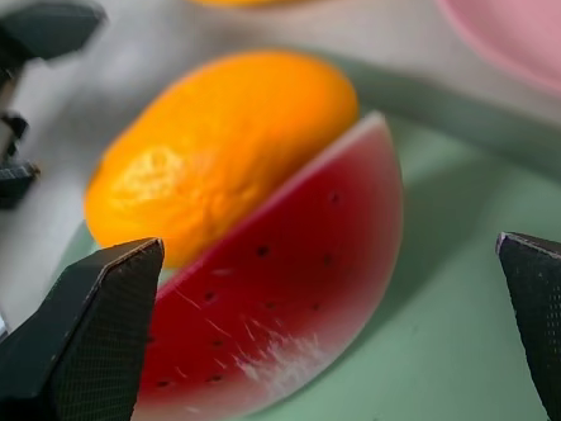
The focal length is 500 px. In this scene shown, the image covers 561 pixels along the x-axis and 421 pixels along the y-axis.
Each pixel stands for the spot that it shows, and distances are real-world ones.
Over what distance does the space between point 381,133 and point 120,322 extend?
8.7 centimetres

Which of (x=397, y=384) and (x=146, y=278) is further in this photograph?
(x=397, y=384)

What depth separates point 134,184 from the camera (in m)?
0.158

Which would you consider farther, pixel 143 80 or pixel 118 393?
pixel 143 80

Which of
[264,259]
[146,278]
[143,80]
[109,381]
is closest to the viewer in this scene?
[109,381]

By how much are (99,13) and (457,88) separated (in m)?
0.145

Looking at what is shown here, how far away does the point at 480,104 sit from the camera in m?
0.173

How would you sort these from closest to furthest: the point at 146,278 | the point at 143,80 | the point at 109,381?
the point at 109,381 < the point at 146,278 < the point at 143,80

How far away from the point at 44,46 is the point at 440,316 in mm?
202

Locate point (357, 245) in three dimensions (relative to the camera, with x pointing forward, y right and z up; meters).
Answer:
(0.138, 0.021, -0.010)

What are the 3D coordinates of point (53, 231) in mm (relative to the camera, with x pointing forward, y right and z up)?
(290, -133, -12)

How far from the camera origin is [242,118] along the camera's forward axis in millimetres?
154

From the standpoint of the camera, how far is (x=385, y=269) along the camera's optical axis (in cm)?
14.7

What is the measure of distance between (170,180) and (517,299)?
0.102 meters

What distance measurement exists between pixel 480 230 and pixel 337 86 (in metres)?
0.064

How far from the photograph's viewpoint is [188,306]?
128mm

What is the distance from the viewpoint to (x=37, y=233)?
299 mm

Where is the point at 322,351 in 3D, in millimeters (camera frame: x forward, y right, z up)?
(153, 13, -43)

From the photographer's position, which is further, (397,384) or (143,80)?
(143,80)

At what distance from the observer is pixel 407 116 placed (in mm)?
185

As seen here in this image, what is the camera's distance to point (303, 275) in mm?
135

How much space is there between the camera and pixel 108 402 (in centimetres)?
7.1

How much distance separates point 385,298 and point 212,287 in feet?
0.212
